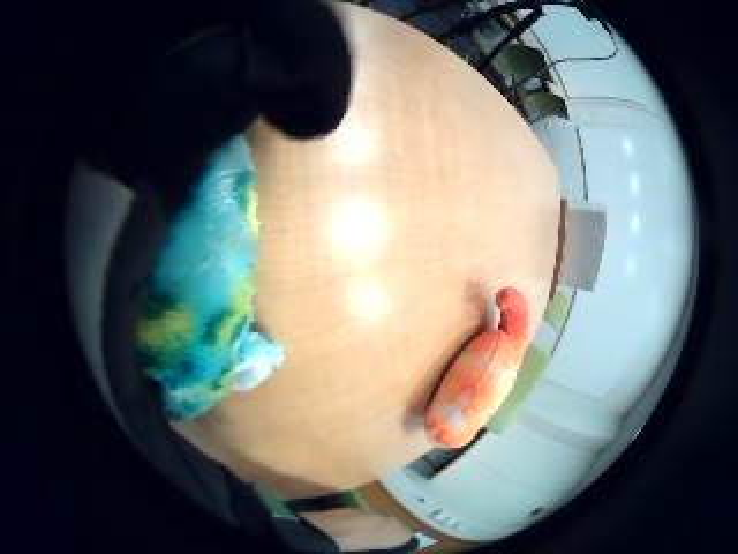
- line length the spot at (305, 388) to the spot at (342, 361) (cm): 2
- straight-line distance the spot at (291, 363) to the spot at (402, 342) (cm): 4
- the spot at (337, 365) depth (cm): 6
